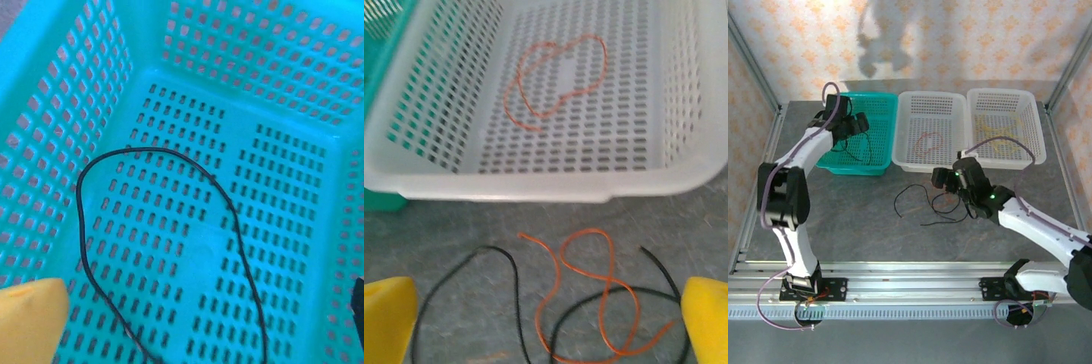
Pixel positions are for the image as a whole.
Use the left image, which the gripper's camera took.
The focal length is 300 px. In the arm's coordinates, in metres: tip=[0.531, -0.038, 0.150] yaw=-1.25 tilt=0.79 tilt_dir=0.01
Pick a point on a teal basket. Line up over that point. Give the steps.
Teal basket: at (269, 45)
Where the gripper would land: (158, 281)
Offset right in the picture ≈ 0.071 m
Offset up in the picture ≈ 0.168 m
Picture right, in the arm's axes = (cos(yaw), sin(yaw)) = (cos(-1.25), sin(-1.25)) = (0.315, -0.949)
Picture up, in the arm's axes = (-sin(yaw), cos(yaw)) = (0.949, 0.315)
Move = offset right × picture right + offset up × picture up = 0.071 × (0.315, -0.949) + 0.168 × (0.949, 0.315) = (0.182, -0.014) m
New position = tip + move = (0.531, -0.038) + (0.182, -0.014) = (0.713, -0.052) m
Length of the move = √(0.182² + (-0.014)²) = 0.183 m
Already lined up (within 0.02 m)? 0.183 ≥ 0.02, so no
